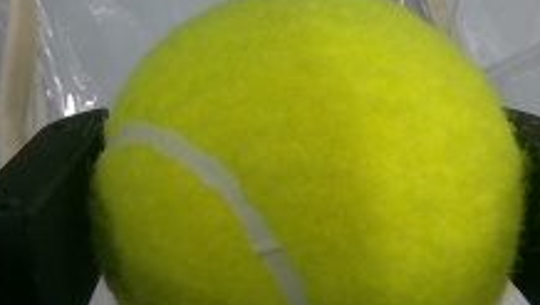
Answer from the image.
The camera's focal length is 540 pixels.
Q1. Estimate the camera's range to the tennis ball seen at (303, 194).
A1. Approximately 6.9 cm.

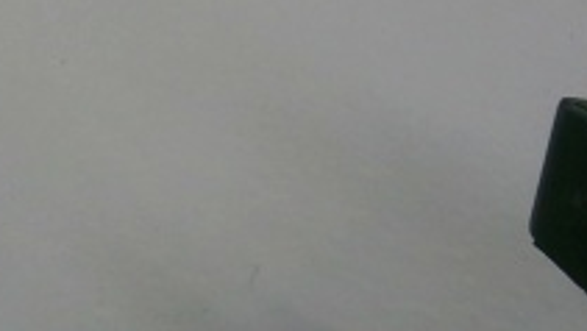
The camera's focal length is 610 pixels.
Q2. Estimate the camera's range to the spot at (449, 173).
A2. Approximately 17.8 cm.

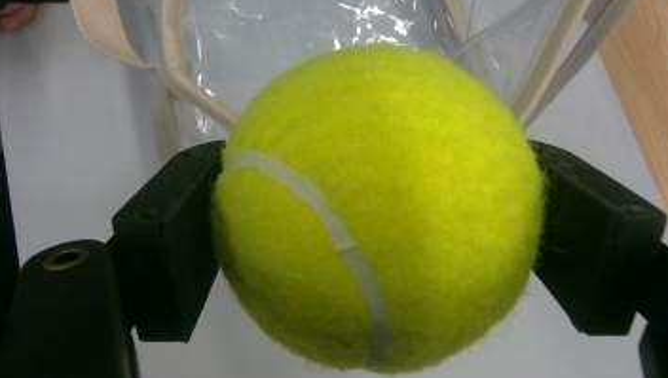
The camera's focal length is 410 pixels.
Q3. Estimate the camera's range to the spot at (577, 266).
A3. Approximately 8.0 cm.

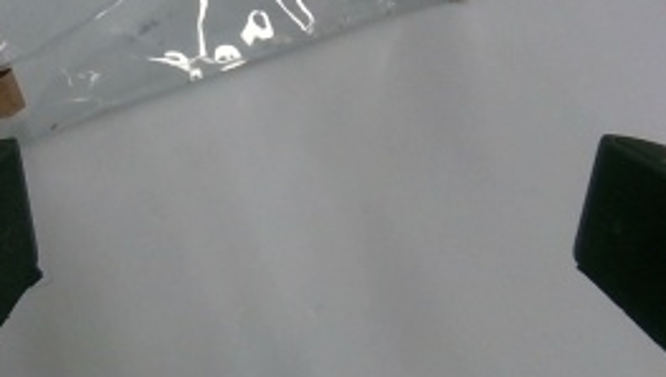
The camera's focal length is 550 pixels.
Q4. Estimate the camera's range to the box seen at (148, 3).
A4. Approximately 25.3 cm.

